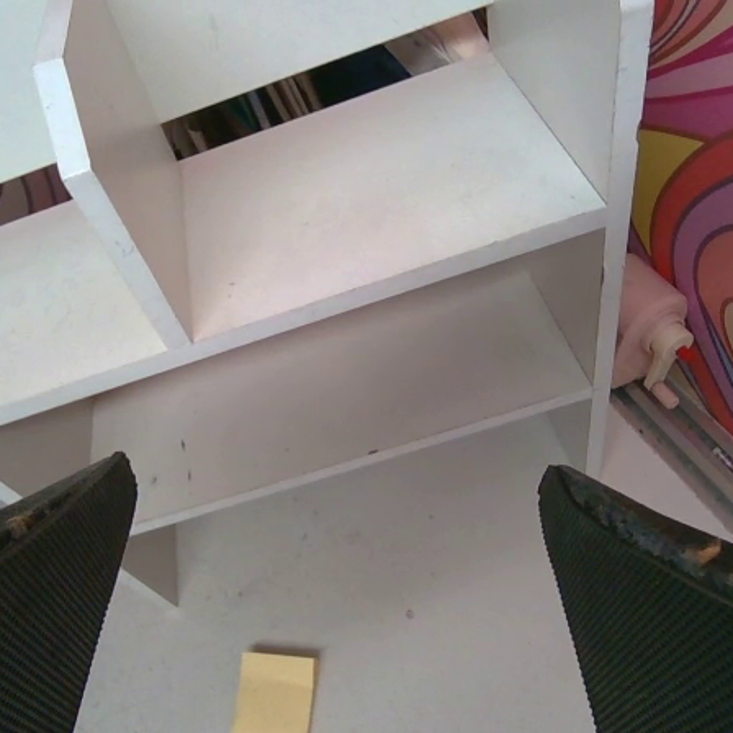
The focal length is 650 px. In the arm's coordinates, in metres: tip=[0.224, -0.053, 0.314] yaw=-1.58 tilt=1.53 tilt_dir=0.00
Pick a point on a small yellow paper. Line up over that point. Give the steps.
Small yellow paper: pixel (274, 702)
Going straight down, the gripper lands at: (475, 731)
Offset right in the picture ~ -0.128 m
Offset up in the picture ~ 0.022 m
Picture right, in the arm's axes = (cos(yaw), sin(yaw)) = (cos(-1.58), sin(-1.58)) = (-0.009, -1.000)
Picture up, in the arm's axes = (-sin(yaw), cos(yaw)) = (1.000, -0.009)
Move = offset right * picture right + offset up * picture up = -0.128 * (-0.009, -1.000) + 0.022 * (1.000, -0.009) = (0.023, 0.128) m
Goal = tip + move = (0.224, -0.053) + (0.023, 0.128) = (0.247, 0.075) m
Distance to move = sqrt(0.023**2 + 0.128**2) = 0.130 m
Lined up before the move (within 0.02 m)? 0.130 >= 0.02, so no
